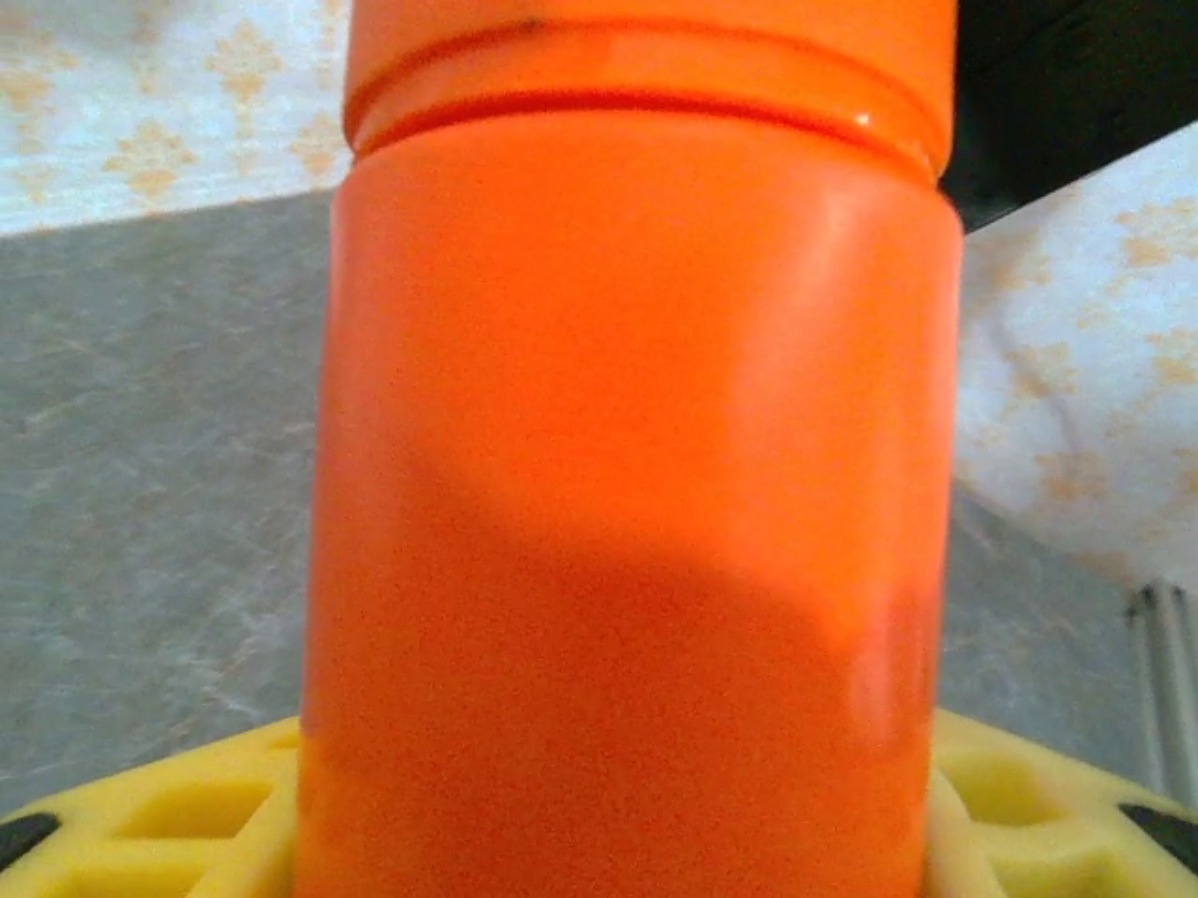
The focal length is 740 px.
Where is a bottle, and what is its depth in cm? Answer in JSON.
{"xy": [637, 526], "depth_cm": 4.9}
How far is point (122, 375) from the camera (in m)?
0.383
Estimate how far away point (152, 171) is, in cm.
49.2
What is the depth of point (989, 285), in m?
0.585
